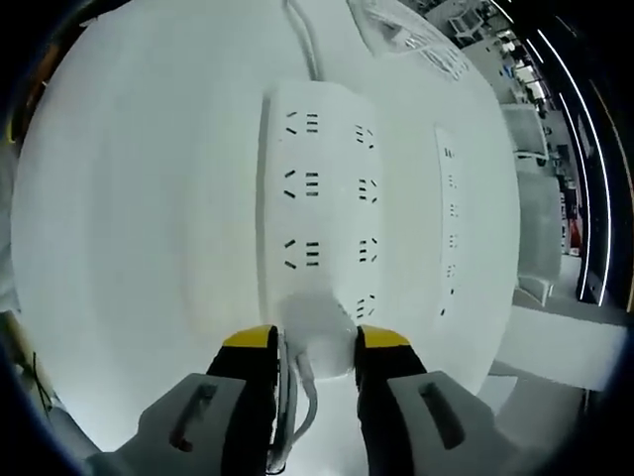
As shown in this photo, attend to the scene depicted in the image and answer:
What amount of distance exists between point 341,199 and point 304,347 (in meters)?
0.099

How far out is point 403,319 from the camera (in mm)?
220

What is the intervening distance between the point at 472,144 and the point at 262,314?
432 mm

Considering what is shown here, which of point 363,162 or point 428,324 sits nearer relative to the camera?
point 363,162

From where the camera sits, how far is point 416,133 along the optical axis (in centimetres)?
21.5

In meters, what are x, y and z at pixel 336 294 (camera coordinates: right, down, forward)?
(0.014, 0.040, 0.143)

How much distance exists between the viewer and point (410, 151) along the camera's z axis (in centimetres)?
21.0

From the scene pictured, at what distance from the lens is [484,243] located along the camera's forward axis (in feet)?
1.017

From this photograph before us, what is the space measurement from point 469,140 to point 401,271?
295mm

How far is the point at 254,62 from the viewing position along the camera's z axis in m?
0.143

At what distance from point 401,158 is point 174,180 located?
0.219 metres

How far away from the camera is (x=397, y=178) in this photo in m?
0.202

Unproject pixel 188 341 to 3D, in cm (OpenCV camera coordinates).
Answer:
(-10.6, 8.7, 13.6)

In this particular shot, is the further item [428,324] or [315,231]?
[428,324]

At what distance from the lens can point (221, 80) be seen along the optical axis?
0.437 ft

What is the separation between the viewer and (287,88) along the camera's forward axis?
0.446ft

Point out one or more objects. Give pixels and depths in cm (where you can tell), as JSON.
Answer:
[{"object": "white power strip", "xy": [317, 207], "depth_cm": 13.9}, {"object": "white desk", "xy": [129, 217]}, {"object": "thin white cable", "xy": [312, 405]}, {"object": "white charger", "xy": [317, 332], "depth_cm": 9.8}]

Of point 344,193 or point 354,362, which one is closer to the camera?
point 354,362
